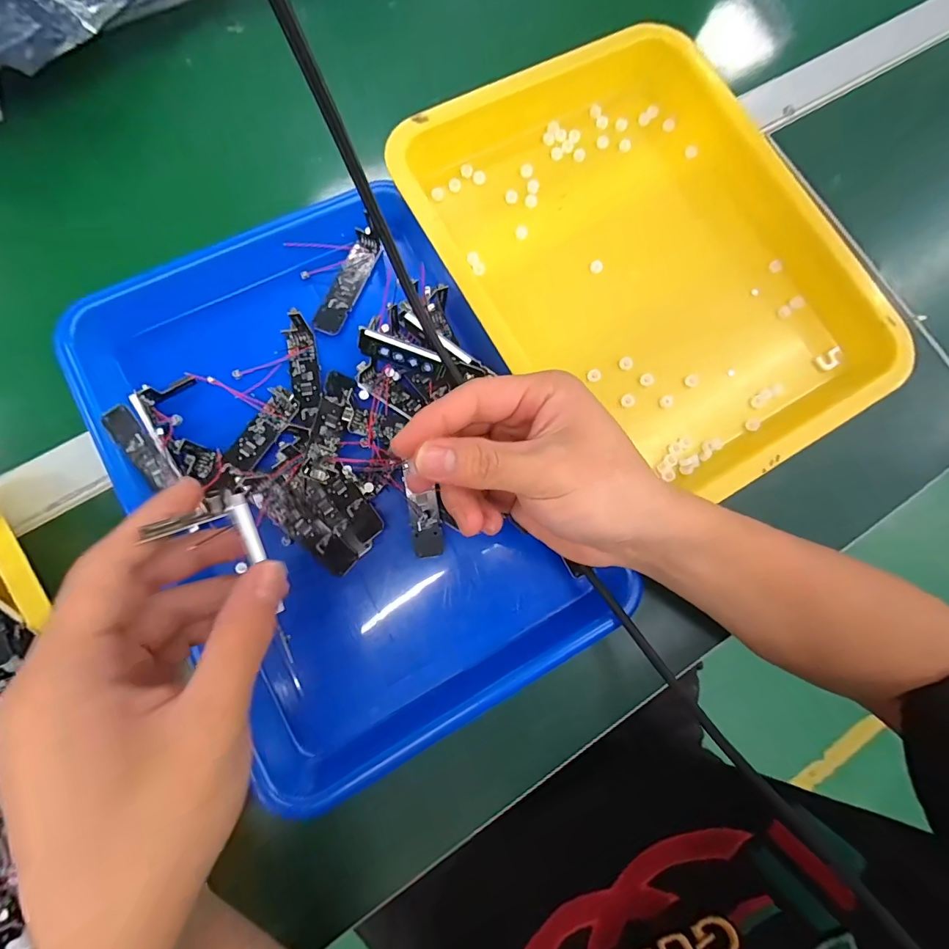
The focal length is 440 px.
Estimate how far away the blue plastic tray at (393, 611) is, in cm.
27.9
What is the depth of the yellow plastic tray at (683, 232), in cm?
32.1
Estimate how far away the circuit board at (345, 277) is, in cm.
30.6
